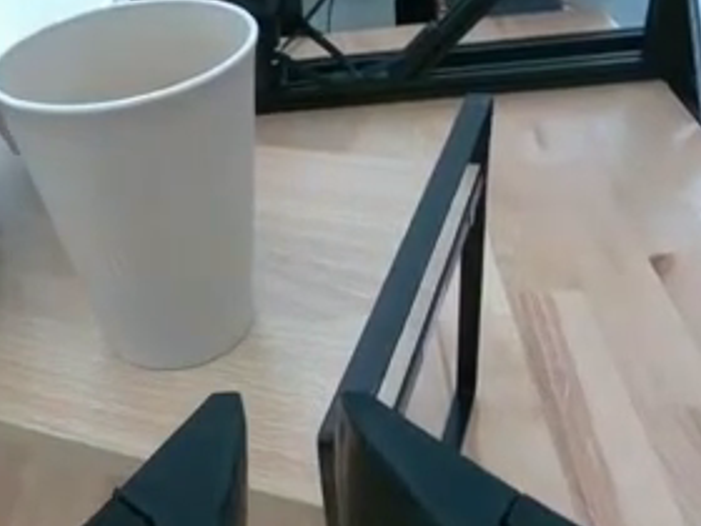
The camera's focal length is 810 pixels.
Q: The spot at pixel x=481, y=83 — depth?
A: 0.782 meters, roughly.
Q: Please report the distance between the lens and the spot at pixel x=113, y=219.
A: Estimated at 0.230 meters.
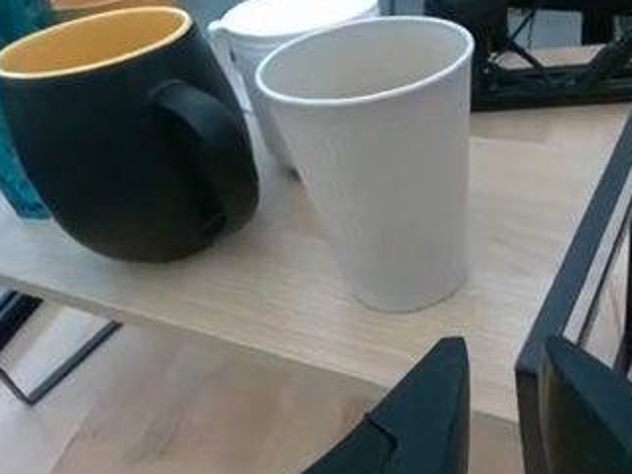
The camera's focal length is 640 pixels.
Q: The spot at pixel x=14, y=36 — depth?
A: 0.375 meters, roughly.
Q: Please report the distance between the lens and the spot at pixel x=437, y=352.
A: Estimated at 0.096 meters.
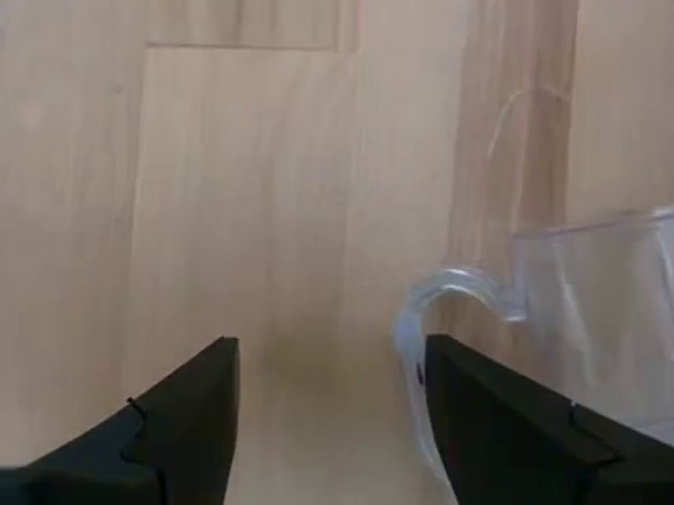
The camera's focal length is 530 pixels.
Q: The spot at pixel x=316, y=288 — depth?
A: 0.113 meters, roughly.
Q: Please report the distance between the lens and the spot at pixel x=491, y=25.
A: Estimated at 0.116 meters.
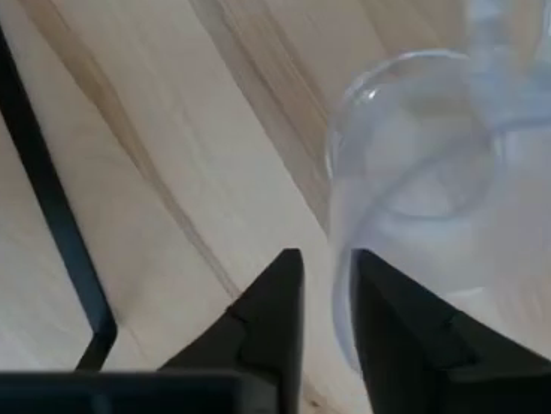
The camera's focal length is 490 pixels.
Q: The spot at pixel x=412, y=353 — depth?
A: 0.068 meters, roughly.
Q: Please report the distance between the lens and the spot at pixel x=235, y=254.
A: Estimated at 0.189 meters.
